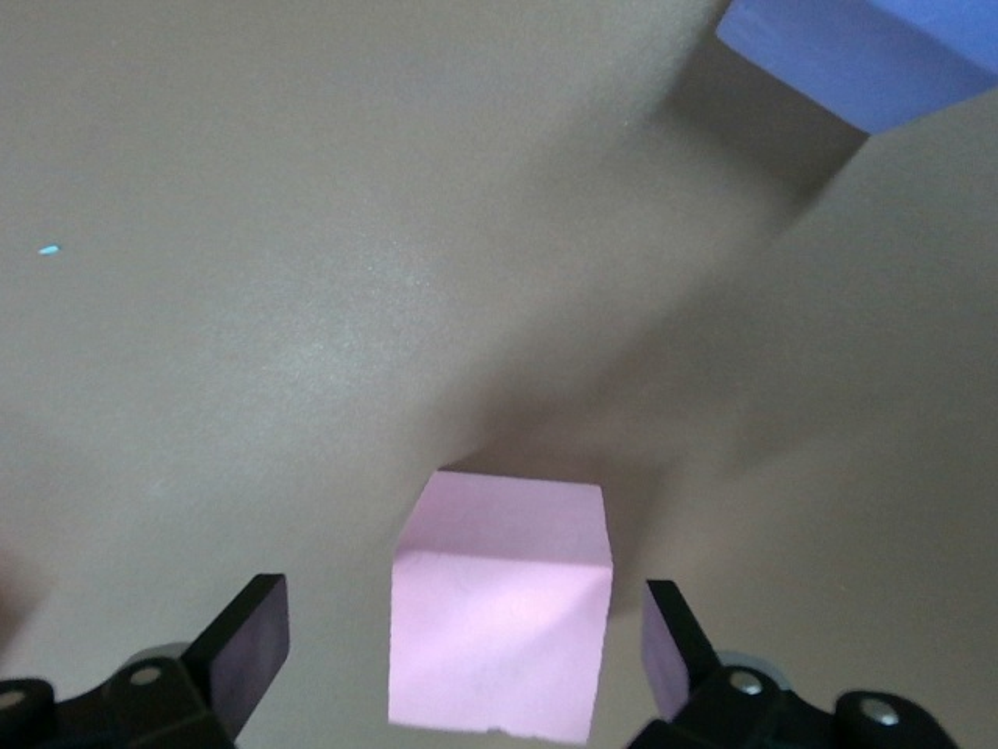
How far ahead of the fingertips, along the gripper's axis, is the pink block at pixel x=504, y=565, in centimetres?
0.7cm
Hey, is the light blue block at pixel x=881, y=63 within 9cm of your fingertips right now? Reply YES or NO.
NO
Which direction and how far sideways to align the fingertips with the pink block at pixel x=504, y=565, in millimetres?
right: 10mm
